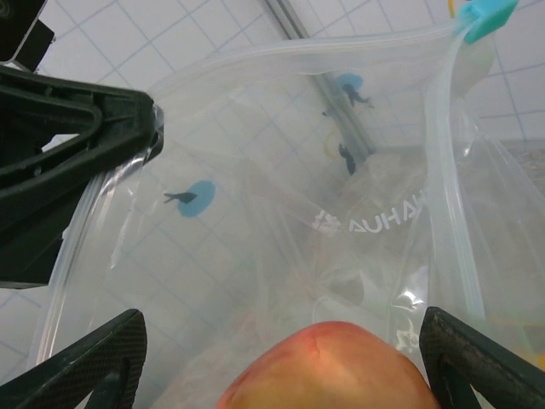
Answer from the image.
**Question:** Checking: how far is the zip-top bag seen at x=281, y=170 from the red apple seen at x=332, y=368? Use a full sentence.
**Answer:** The 3D distance between the zip-top bag seen at x=281, y=170 and the red apple seen at x=332, y=368 comes to 64.8 centimetres.

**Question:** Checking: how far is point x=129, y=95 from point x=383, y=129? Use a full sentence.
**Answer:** The 3D distance between point x=129, y=95 and point x=383, y=129 comes to 70.8 centimetres.

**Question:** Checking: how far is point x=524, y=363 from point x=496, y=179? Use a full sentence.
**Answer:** The 3D distance between point x=524, y=363 and point x=496, y=179 comes to 50.5 centimetres.

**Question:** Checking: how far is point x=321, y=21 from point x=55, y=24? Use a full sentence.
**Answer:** The 3D distance between point x=321, y=21 and point x=55, y=24 comes to 44.9 centimetres.

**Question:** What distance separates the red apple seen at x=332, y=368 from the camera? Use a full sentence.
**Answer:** The estimated depth of the red apple seen at x=332, y=368 from the camera is 8.7 centimetres.

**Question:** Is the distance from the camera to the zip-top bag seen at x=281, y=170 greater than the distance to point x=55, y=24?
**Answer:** yes

